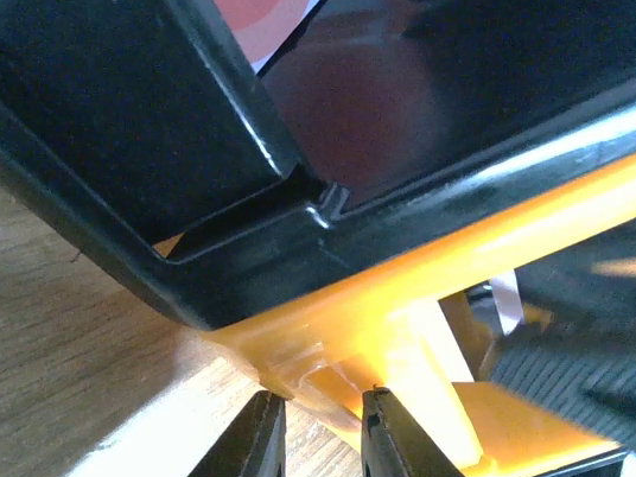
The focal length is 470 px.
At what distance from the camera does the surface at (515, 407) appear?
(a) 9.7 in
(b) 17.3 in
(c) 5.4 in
c
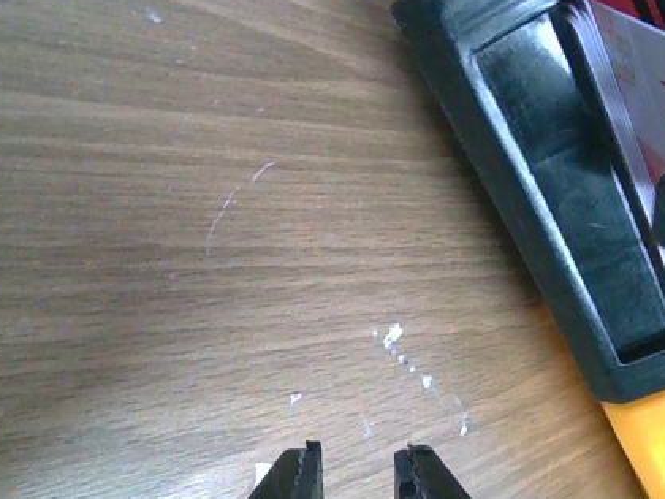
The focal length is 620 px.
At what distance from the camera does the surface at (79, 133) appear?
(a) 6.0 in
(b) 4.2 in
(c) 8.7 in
b
